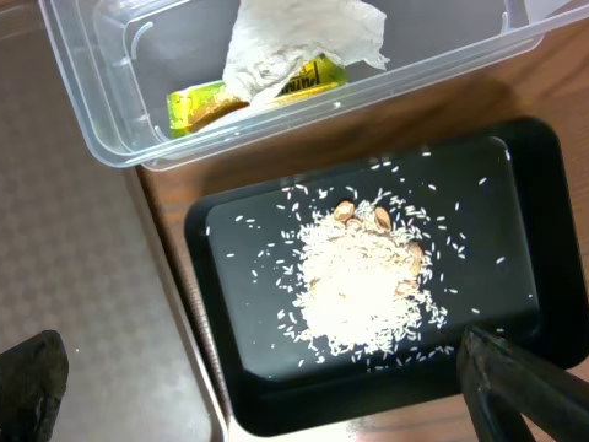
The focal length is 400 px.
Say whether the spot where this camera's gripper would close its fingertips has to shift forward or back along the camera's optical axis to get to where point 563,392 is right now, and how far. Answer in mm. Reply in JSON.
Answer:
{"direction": "back", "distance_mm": 30}

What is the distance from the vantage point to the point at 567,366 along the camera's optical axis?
31.8 centimetres

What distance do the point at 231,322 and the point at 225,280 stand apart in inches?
1.40

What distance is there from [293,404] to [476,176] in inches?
9.34

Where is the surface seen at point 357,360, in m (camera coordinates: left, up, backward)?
(-0.052, -0.116, -0.339)

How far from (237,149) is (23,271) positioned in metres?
0.205

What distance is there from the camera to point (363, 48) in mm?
300

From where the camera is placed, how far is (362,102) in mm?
318

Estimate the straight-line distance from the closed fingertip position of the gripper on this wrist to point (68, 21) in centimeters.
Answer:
22.1

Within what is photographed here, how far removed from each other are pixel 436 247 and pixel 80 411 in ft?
1.081

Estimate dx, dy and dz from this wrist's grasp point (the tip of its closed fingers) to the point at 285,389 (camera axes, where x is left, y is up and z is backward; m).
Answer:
(-0.002, -0.108, -0.243)

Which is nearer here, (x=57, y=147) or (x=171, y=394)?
(x=57, y=147)

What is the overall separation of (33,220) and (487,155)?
0.371 metres

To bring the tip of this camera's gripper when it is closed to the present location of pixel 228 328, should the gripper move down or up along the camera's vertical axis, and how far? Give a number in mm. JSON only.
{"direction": "down", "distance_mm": 54}

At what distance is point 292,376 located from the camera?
0.337m

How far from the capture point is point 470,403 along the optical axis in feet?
0.302

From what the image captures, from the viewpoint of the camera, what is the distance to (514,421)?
83 millimetres

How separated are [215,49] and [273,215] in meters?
0.137

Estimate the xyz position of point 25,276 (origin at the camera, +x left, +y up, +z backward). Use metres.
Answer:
(0.224, -0.047, -0.308)

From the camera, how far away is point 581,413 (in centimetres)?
6.1

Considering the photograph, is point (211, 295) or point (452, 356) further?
point (452, 356)

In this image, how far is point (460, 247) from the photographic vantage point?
337mm

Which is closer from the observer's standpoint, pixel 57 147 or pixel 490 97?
pixel 57 147

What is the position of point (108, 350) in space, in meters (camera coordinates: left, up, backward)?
(0.156, -0.109, -0.320)

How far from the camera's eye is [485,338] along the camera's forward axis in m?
0.086
